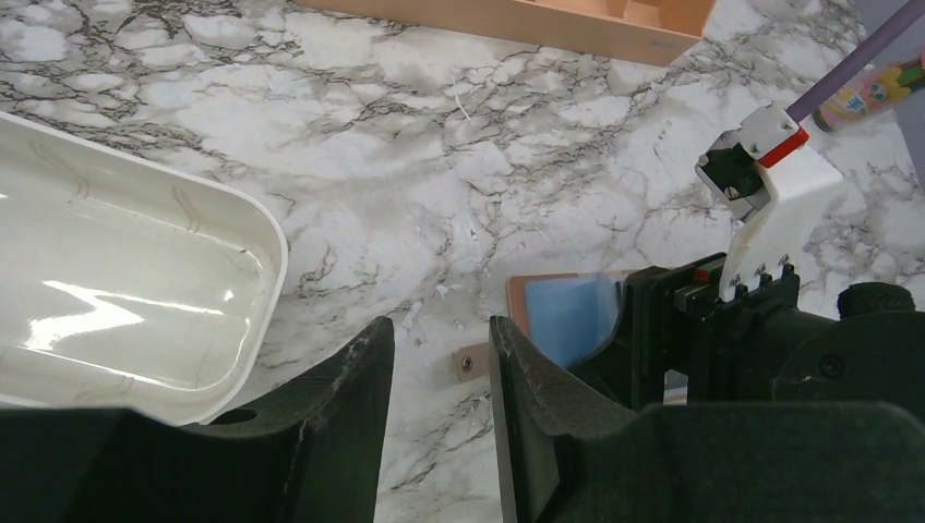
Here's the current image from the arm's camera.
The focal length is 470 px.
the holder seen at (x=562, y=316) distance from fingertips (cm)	20
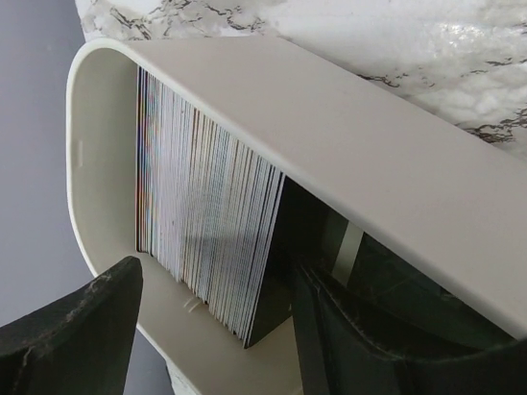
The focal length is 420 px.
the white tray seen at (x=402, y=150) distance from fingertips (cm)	7
